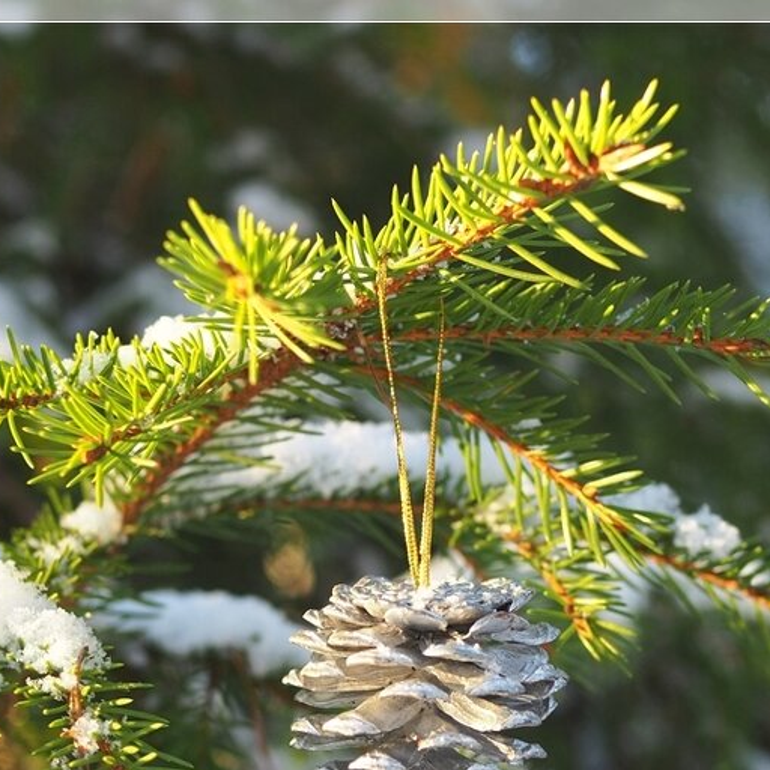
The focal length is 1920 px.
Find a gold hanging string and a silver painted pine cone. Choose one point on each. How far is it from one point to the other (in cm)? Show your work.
Gold hanging string: pixel (400, 459), depth ≈ 37.3 cm
Silver painted pine cone: pixel (421, 707), depth ≈ 37.9 cm
Gap in the image plane ≈ 4.9 cm
Depth gap = 37.9 − 37.3 = 0.6 cm
Distance = √(gap in the image plane² + depth gap²) = √(4.9² + 0.6²) = 4.9 cm
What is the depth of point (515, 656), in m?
0.373
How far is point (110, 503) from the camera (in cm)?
42.7
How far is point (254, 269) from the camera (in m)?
0.331
